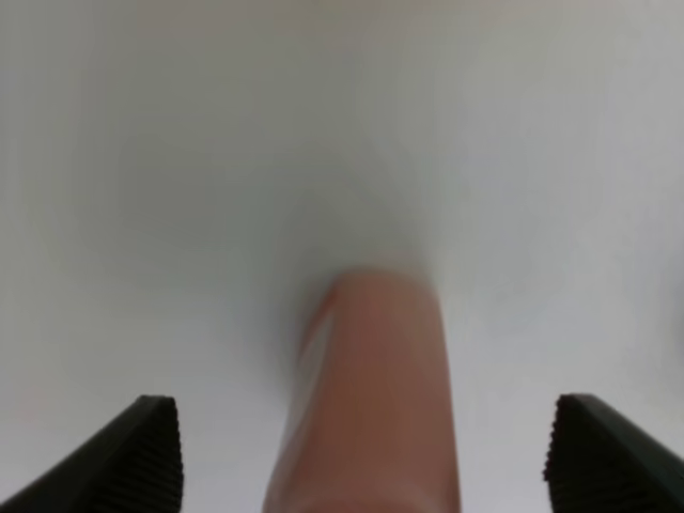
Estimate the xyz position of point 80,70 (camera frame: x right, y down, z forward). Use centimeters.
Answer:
(-6.1, -4.3, 15.3)

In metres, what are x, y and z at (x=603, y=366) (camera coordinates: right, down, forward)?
(0.064, 0.027, 0.162)

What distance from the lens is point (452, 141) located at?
0.488ft

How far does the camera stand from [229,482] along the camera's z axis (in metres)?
0.187

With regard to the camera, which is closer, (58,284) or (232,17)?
(232,17)

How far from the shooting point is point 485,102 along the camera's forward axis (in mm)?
145

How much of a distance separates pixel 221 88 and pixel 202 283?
0.049 metres

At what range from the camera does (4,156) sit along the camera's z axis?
162mm

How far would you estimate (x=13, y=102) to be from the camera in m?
0.157

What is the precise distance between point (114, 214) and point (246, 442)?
0.235 feet

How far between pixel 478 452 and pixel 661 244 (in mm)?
70

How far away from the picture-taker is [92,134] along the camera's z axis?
0.518 feet

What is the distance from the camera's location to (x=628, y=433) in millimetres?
99

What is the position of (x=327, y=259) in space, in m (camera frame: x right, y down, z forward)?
(-0.004, 0.001, 0.161)

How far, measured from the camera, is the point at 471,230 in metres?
0.155

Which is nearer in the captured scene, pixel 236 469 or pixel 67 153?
pixel 67 153

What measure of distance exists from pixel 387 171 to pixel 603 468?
79 mm

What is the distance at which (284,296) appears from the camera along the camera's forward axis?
166 millimetres

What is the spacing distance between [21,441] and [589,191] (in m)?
0.169

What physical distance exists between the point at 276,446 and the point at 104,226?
7.5cm
